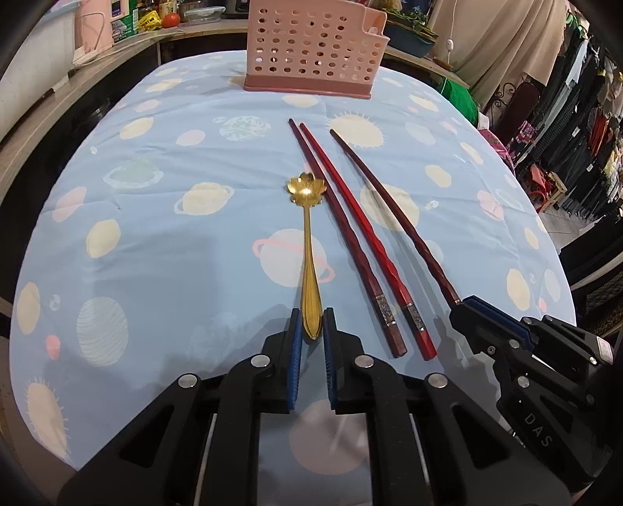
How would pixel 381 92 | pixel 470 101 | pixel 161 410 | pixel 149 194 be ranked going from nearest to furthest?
pixel 161 410
pixel 149 194
pixel 381 92
pixel 470 101

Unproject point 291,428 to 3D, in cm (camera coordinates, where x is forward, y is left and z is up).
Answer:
(10.1, 1.1, -9.3)

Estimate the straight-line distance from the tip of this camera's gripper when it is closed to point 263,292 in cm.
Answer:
3.1

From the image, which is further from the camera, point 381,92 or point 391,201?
point 381,92

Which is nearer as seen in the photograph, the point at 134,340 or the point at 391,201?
the point at 134,340

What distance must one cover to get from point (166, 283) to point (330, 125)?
8.64 inches

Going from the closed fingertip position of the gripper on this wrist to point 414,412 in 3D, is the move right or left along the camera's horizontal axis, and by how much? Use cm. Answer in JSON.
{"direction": "right", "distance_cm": 3.6}

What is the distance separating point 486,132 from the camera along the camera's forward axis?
0.830 metres

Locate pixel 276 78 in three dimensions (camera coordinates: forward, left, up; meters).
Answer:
(0.253, 0.047, 0.229)

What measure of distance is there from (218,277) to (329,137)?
174mm

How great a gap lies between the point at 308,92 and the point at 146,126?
0.212 meters

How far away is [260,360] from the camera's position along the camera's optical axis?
3.12 inches

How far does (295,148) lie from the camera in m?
0.206

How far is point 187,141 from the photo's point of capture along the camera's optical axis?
192 millimetres

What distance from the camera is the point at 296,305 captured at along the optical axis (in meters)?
0.137

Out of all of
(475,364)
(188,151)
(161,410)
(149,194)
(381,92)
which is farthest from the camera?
(381,92)

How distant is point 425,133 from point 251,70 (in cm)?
24.6

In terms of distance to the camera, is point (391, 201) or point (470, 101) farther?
point (470, 101)

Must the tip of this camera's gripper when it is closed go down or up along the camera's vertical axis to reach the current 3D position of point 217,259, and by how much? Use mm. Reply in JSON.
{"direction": "up", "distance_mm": 31}

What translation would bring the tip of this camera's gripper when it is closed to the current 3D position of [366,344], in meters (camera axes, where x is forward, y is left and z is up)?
(0.001, -0.032, -0.019)

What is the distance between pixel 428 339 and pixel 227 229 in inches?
5.94

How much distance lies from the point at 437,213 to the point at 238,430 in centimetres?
21.7

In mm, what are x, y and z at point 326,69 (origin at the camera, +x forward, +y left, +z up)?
(247, -18, 241)

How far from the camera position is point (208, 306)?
0.415 ft

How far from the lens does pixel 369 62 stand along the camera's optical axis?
9.66 inches

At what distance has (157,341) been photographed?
0.110 meters

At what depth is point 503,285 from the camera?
172mm
